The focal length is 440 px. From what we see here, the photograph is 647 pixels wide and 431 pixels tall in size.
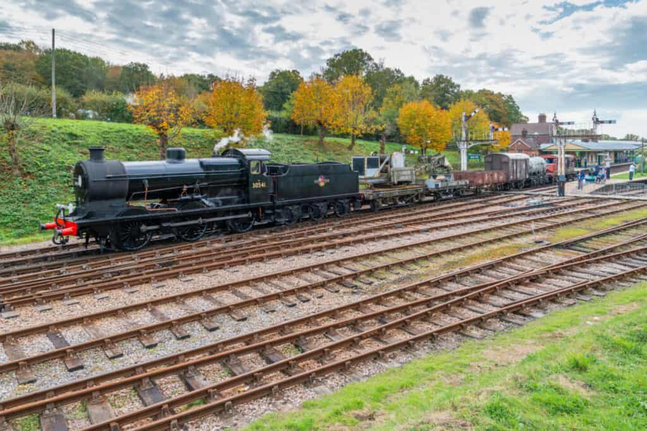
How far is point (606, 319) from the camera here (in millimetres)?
8609

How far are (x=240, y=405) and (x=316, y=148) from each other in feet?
135

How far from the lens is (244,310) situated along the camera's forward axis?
378 inches

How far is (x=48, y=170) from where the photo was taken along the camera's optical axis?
24.2m

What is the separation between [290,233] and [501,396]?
12408 mm

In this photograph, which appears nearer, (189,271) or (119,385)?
(119,385)

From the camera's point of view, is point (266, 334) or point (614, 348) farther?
point (266, 334)

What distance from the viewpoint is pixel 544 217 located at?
68.5ft

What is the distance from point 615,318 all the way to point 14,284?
13.7m

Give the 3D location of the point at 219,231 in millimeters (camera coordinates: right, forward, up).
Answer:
(-4217, 17766, -667)

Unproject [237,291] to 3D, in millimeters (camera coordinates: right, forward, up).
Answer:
(-2108, 10703, -1853)

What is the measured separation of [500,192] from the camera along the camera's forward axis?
3200cm

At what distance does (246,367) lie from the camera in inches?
285

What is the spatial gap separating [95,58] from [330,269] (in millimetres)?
70039

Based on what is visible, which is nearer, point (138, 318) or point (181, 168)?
point (138, 318)

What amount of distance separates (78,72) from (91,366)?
63354 millimetres

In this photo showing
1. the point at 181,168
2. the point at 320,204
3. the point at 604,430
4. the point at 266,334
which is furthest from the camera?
the point at 320,204

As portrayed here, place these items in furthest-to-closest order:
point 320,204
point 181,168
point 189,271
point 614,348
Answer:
point 320,204 → point 181,168 → point 189,271 → point 614,348

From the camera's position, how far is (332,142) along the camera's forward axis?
51281 millimetres

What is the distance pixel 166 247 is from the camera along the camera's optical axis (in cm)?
1516

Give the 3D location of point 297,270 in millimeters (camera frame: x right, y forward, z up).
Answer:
(-709, 12125, -1522)

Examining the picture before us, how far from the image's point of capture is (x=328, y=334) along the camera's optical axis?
841 cm

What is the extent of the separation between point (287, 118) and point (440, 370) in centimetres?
4889
